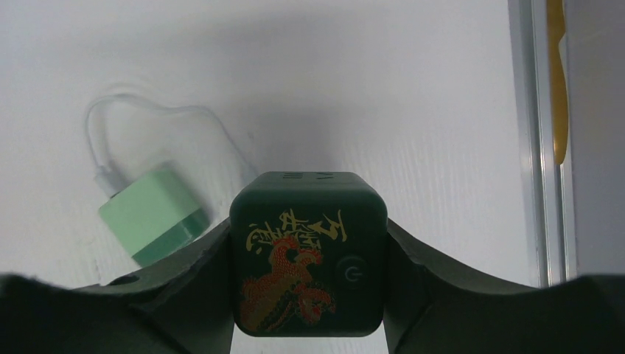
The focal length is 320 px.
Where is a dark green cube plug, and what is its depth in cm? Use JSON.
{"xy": [309, 217], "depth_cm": 10.7}
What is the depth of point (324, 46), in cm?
19.5
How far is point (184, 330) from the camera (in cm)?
7.4
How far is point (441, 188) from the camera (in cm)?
20.9
